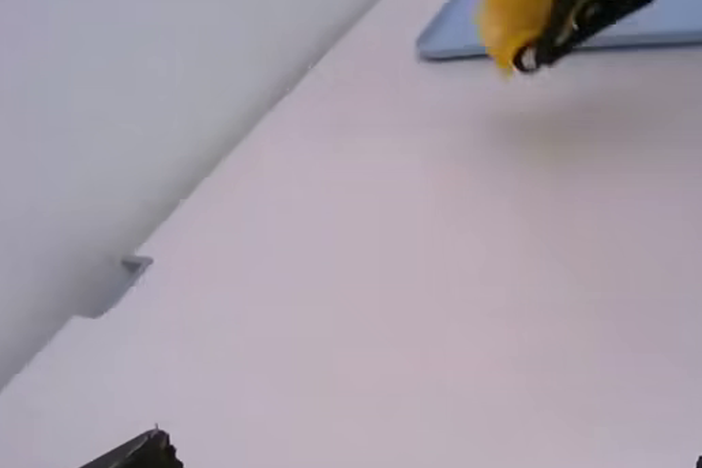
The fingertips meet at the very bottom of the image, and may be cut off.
Input: move needed by the fingertips to reach the yellow block near (x=517, y=7), gripper frame
No need to be exact. Don't use digits.
Output: Right by six centimetres; up by seven centimetres; forward by thirty-two centimetres.
